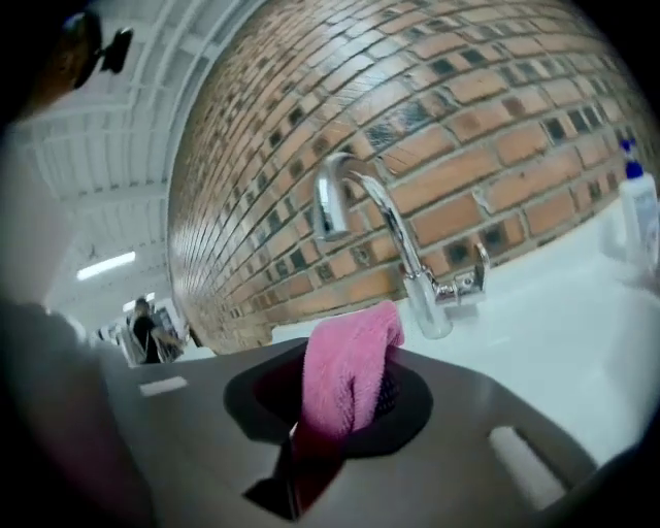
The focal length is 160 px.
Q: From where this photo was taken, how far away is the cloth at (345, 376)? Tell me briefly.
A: Its depth is about 69 millimeters.
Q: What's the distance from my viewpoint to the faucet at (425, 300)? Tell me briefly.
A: Depth: 190 millimeters.
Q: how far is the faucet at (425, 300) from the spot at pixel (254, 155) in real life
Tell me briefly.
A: ~549 millimeters
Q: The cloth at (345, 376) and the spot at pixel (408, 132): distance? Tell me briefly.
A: They're about 327 millimeters apart.
